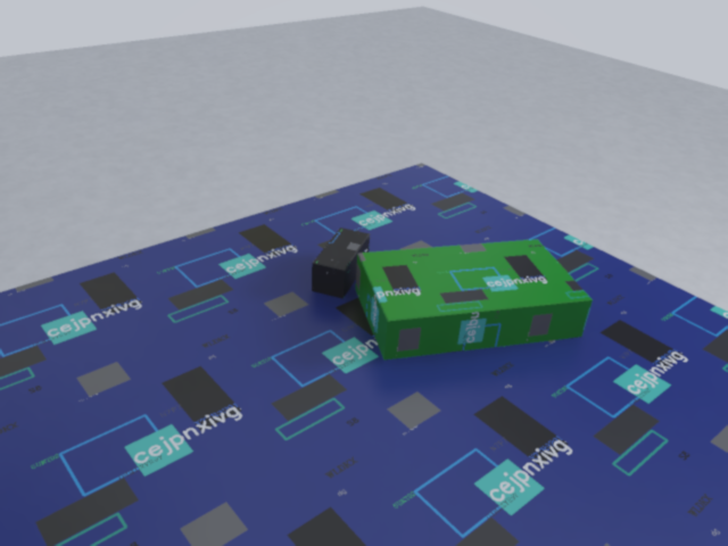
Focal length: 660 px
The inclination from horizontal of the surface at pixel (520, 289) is 0°.
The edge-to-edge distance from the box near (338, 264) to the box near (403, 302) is 0.5 cm.
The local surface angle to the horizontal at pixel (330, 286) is 90°.
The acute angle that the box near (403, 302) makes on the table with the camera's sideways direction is 14°.
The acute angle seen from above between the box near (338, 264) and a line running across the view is 71°.
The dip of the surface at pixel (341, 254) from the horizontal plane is 0°.
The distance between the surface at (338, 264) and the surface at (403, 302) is 8.0 cm.
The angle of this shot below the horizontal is 33°.
